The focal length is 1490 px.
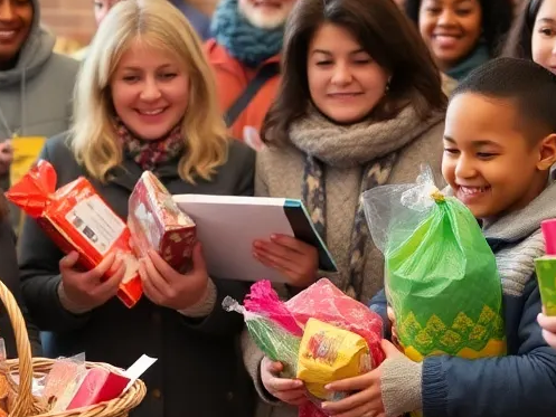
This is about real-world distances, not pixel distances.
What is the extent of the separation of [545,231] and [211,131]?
1.24m

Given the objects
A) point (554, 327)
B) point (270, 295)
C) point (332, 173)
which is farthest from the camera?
point (332, 173)

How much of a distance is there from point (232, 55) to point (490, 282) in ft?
7.50

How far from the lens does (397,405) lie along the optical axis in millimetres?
2284

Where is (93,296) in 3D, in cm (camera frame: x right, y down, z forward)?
(-35, 17, 284)

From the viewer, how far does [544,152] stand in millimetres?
2423

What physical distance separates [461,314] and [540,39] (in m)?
1.04

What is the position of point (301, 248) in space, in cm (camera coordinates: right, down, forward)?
(4, 7, 277)

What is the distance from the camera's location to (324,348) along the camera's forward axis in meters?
2.32

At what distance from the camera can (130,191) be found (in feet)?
9.98

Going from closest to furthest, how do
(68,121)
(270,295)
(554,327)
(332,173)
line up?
(554,327), (270,295), (332,173), (68,121)

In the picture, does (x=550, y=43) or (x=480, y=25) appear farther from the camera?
(x=480, y=25)

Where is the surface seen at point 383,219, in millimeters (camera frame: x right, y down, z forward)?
(169, 18, 2408)

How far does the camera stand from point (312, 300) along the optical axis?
7.91 feet

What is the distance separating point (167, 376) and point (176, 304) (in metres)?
0.22

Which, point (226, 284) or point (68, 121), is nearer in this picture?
point (226, 284)

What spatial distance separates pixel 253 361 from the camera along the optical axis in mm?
2765

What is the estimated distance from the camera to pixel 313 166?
2974mm

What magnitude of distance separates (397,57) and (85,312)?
0.80 meters

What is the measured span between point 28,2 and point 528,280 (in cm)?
213

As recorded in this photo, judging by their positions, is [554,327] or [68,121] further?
[68,121]

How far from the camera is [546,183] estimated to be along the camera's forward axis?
2.48 m

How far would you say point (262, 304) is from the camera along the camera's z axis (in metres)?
2.44
